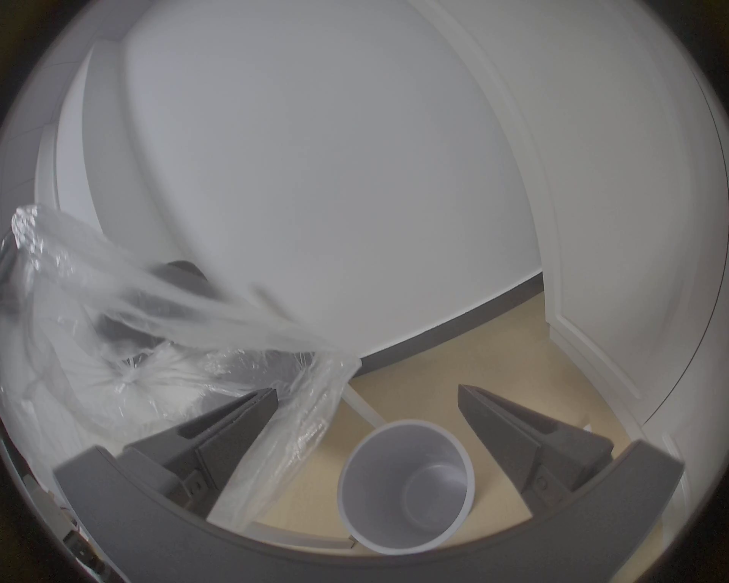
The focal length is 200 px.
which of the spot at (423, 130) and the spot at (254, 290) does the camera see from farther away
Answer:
spot at (254, 290)
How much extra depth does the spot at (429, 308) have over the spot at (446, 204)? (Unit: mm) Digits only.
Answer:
153
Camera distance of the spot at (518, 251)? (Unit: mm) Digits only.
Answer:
568
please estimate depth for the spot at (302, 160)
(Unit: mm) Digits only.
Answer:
490
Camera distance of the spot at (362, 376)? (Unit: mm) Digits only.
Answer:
824
